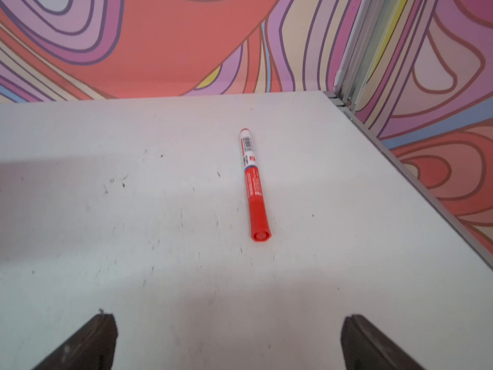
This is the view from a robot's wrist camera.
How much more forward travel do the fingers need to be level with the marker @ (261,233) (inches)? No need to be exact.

4 inches

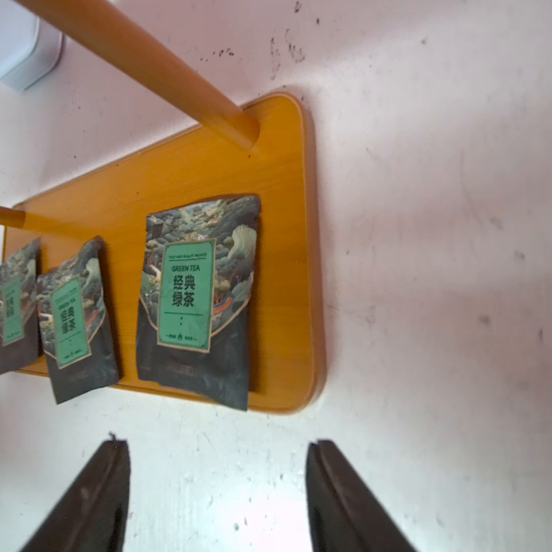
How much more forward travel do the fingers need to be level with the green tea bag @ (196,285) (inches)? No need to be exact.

3 inches

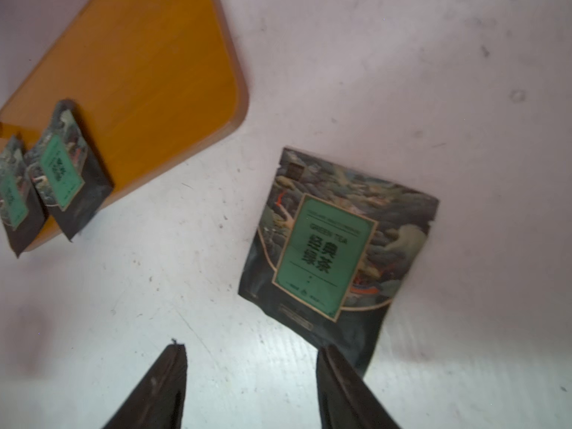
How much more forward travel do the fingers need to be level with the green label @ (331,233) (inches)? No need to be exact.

2 inches

